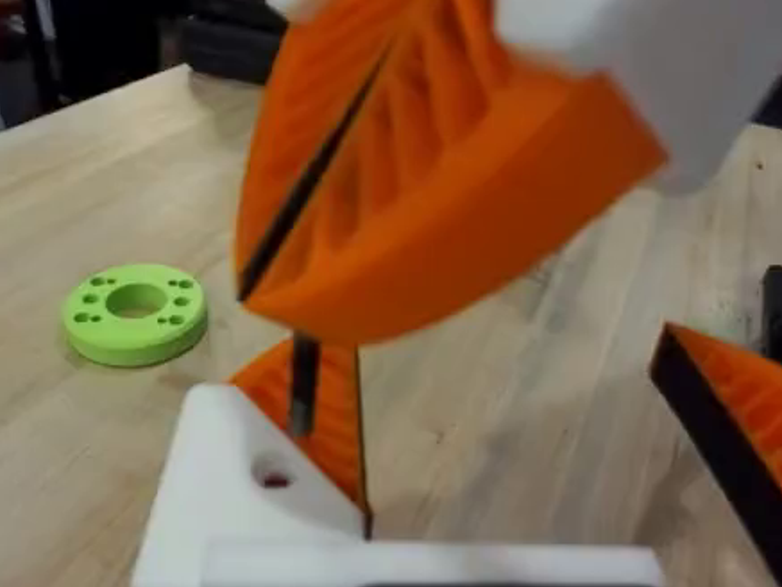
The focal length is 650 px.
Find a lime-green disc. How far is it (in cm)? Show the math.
Pixel: (136, 306)
Edges: (63, 315), (204, 315)
Size in pixels = 204 - 63 = 141 px
Actual size ≈ 8.7 cm
Distance = focal length * actual size / size in pixels = 650 * 8.7 / 141 = 40.1 cm
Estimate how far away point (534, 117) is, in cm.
8.5
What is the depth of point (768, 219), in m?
0.634
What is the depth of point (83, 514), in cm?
32.1
